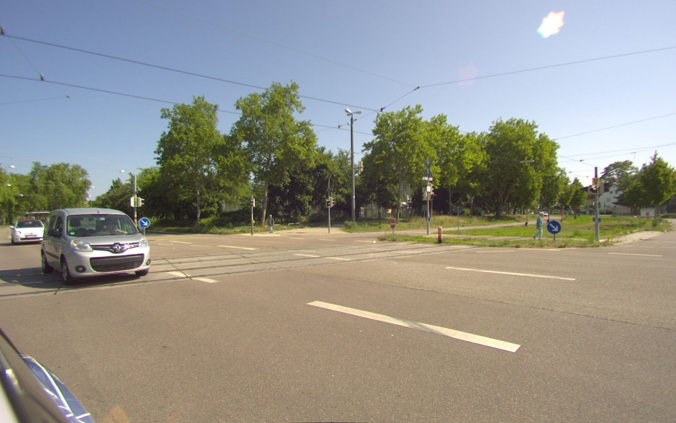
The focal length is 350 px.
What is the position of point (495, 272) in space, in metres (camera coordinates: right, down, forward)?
(3.94, 1.45, 8.49)

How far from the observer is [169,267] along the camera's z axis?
10.5 metres

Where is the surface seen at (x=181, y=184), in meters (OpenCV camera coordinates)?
(-20.93, -3.44, 48.47)

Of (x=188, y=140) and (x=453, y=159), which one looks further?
(x=453, y=159)

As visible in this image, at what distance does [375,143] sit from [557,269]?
110ft

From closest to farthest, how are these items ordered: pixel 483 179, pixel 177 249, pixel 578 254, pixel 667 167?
pixel 578 254
pixel 177 249
pixel 667 167
pixel 483 179

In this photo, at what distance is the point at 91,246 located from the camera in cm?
861

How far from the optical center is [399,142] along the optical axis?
128 ft

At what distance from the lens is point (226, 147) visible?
43.0 meters

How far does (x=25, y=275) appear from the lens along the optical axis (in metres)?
9.19

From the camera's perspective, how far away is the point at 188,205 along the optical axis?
5049 centimetres

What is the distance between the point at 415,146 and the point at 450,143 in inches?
203

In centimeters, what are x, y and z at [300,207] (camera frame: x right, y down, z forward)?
(-421, -34, 4561)

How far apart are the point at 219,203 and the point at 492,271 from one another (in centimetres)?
4628

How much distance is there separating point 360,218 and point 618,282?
135 feet

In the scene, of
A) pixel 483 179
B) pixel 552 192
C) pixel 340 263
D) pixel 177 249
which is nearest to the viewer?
pixel 340 263

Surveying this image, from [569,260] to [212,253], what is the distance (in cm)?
1250

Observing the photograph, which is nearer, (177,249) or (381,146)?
(177,249)

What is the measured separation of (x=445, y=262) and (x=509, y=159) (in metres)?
51.4

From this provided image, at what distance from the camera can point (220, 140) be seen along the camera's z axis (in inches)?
1664

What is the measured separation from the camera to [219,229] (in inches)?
1406

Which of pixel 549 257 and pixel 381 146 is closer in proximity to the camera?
pixel 549 257

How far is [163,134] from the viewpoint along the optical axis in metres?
37.7
